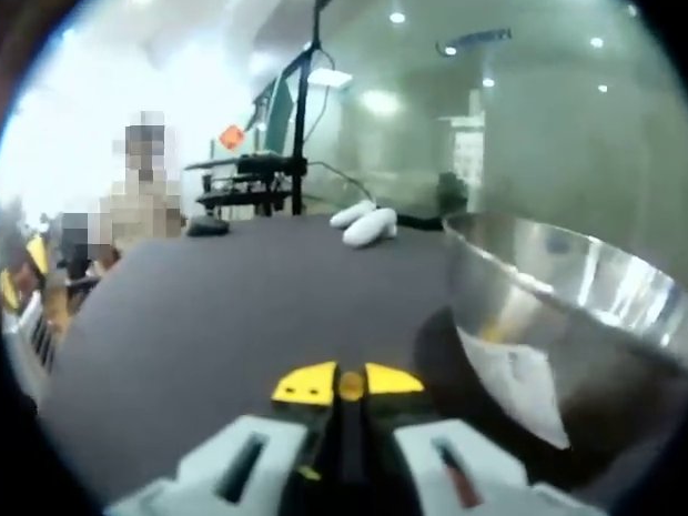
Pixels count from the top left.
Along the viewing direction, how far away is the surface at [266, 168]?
I'd say 635 millimeters.
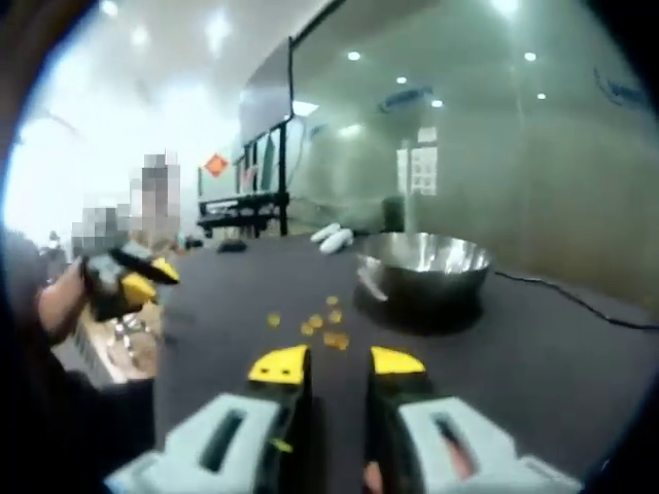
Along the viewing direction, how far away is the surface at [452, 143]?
I'd say 517 millimeters.
